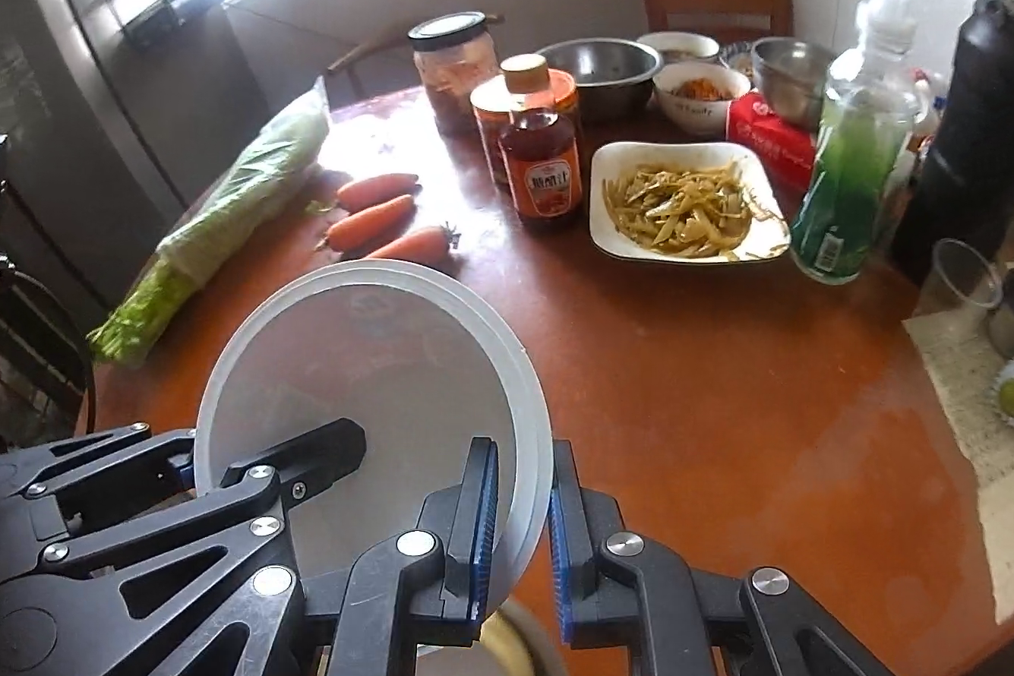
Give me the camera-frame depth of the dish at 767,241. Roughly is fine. 33 centimetres
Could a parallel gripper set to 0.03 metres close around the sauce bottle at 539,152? no
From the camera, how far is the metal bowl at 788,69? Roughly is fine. 32 centimetres
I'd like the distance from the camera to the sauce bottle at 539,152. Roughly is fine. 35 centimetres
